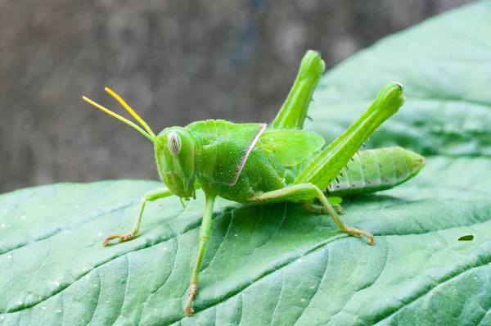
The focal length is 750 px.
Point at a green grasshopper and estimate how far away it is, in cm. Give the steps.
Pixel: (274, 159)
Endpoints: (105, 240), (421, 156)
Span in the image = sqrt((421 - 105)^2 + (240 - 156)^2) = 327 px
Physical span: about 4.7 cm
Depth = focal length * physical span / span in the image = 750 * 4.7 / 327 = 10.8 cm
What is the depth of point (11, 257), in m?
0.100
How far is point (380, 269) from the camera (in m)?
0.095
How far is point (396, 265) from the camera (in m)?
0.096
